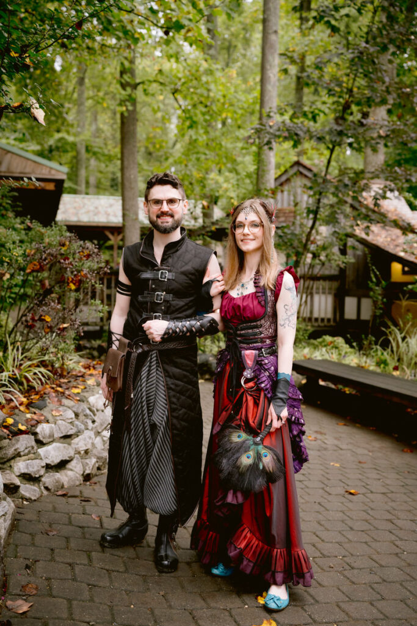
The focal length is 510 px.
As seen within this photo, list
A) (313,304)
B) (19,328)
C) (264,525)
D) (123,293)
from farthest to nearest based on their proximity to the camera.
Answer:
(313,304), (19,328), (123,293), (264,525)

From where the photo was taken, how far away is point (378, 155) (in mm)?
15812

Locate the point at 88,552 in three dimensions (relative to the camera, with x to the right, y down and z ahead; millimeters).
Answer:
(-727, 1452, 3115)

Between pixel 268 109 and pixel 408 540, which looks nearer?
pixel 408 540

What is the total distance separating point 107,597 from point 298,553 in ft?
3.35

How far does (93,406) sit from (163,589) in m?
2.13

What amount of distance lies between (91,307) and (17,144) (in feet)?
30.5

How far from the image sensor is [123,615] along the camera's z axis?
2525 mm

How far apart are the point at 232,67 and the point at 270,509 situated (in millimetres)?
21184

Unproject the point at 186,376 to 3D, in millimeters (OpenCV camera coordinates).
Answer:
(-132, 384, 3084)

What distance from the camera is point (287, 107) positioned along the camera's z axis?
8.57 m

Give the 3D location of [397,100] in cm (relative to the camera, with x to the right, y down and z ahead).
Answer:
(292, -328, 793)

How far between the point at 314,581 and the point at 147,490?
1116mm

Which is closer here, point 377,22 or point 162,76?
point 377,22

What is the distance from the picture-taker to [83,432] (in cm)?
434

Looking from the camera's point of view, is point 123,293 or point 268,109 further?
point 268,109

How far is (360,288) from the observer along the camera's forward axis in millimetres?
13211

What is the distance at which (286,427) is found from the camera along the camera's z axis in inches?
111

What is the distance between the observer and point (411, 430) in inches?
250

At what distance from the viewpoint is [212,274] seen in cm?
312

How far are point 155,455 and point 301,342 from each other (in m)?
7.41

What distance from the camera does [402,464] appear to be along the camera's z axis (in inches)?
208

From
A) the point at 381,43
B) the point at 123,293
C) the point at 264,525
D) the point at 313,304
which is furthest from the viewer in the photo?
the point at 313,304
